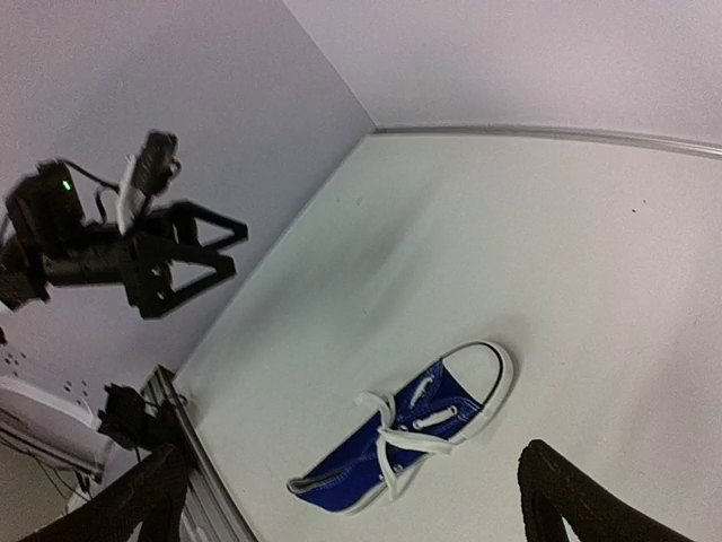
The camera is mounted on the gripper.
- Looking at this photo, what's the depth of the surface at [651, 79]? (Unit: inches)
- 14.4in
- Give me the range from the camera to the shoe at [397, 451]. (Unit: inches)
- 13.4in
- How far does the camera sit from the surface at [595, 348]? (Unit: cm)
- 32.4cm
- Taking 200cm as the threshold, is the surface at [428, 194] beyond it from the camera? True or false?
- False
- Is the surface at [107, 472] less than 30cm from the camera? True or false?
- False
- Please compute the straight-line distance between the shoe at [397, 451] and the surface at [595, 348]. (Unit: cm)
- 21.6cm
